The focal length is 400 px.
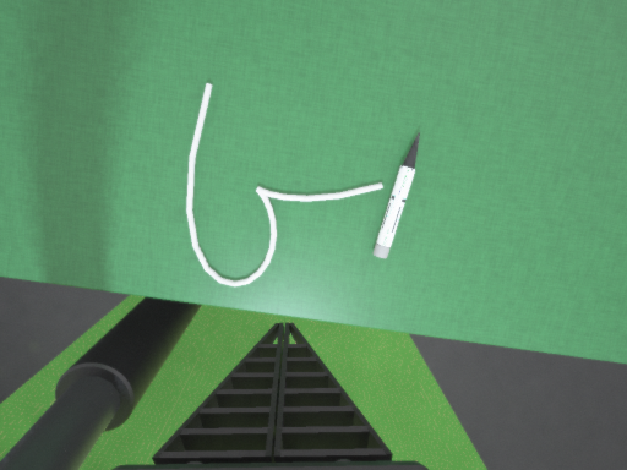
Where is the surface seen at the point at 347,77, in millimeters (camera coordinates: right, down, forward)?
(35, -163, 418)

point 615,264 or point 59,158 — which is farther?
point 615,264

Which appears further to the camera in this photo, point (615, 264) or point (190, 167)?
point (615, 264)

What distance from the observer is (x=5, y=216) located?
43.8cm

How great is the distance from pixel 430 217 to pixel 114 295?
1.272 m

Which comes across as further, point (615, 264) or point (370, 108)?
point (615, 264)

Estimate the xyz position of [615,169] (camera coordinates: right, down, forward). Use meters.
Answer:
(0.333, -0.072, 0.445)

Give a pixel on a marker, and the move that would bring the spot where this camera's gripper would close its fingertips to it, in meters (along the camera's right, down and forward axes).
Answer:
[397, 202], offset (0.100, -0.069, 0.279)

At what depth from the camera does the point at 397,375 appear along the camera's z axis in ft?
3.536

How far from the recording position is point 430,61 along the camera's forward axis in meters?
0.417

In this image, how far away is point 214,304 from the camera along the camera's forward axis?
1.526 feet

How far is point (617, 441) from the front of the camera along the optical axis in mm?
1574

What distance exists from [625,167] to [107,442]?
0.860 metres

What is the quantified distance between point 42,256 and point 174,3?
12.03 inches

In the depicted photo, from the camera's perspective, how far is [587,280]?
0.471 meters

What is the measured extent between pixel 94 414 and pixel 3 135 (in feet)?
1.000

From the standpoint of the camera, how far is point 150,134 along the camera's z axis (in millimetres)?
424

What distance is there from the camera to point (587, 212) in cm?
45.4
